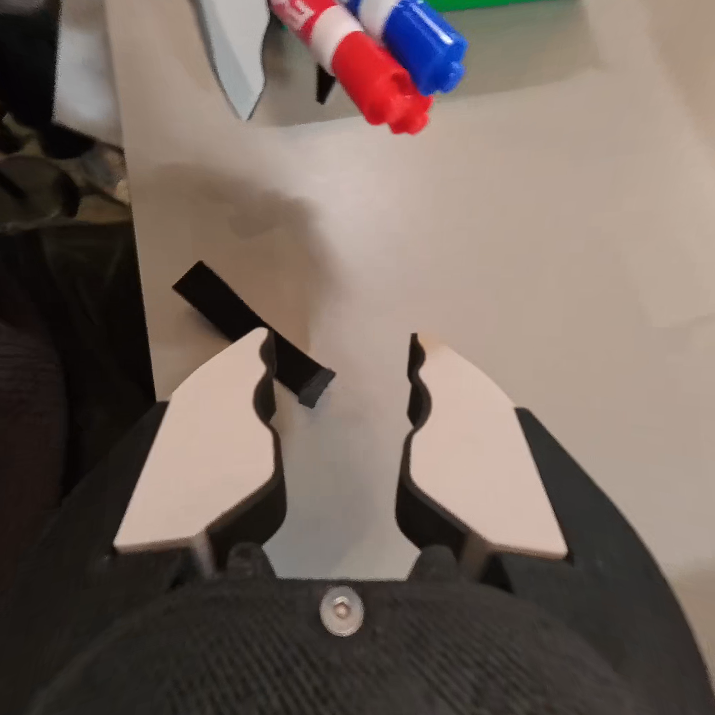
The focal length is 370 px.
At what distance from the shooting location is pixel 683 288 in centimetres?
26.8

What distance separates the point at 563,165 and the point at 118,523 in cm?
33.7

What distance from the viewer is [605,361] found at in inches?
9.66

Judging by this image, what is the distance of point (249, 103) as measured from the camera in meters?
0.162

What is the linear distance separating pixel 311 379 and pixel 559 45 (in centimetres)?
34.3

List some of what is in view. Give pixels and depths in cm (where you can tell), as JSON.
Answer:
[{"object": "pale bench", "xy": [523, 295], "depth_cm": 24.9}, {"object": "short black strip", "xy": [249, 324]}]

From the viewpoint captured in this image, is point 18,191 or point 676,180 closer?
point 676,180

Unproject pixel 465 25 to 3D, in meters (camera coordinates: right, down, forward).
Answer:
(0.085, -0.265, 0.298)

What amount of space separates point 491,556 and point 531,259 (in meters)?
0.237

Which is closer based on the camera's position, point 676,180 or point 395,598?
point 395,598

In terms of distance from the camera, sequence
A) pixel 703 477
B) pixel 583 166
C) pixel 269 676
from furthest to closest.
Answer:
pixel 583 166 → pixel 703 477 → pixel 269 676

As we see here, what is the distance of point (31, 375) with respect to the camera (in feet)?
0.641

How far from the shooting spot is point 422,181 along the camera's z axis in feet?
0.847

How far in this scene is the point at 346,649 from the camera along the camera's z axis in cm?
4.7

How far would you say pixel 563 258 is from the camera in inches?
10.22

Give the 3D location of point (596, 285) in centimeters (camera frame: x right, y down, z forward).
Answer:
(16.1, -4.9, 25.8)

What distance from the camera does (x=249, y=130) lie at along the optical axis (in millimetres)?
247

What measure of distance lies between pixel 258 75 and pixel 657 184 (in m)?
0.300
